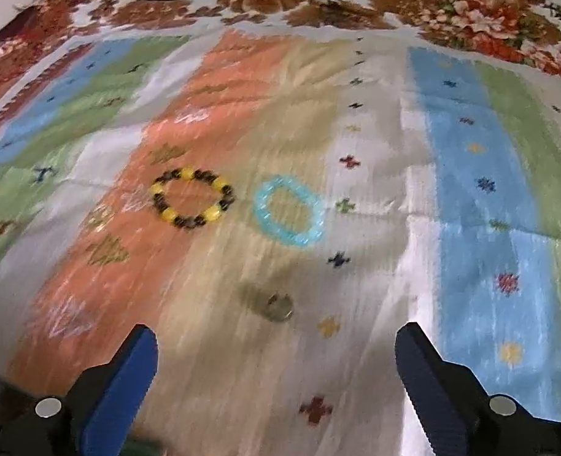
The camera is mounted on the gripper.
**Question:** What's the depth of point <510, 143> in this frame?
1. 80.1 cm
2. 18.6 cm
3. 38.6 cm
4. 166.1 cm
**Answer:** 3. 38.6 cm

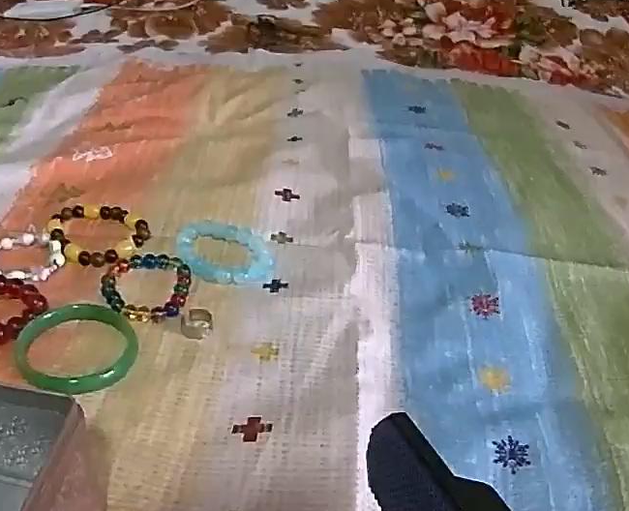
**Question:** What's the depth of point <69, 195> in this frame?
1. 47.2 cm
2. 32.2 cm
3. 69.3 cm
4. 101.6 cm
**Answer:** 1. 47.2 cm

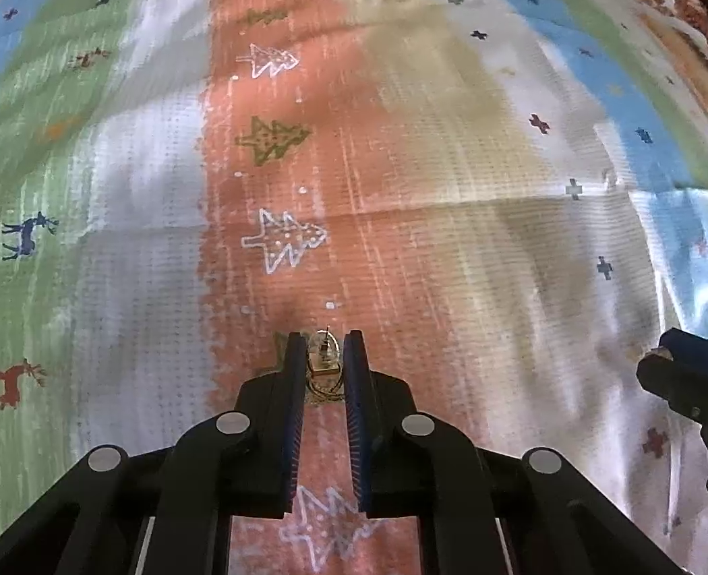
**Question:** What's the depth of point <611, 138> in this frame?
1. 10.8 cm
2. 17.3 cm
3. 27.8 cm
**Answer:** 3. 27.8 cm

